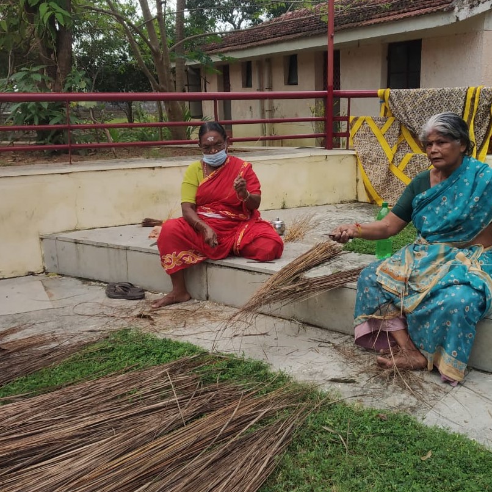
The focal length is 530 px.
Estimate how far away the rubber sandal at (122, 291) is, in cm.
416.4
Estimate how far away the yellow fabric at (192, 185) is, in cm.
385.2
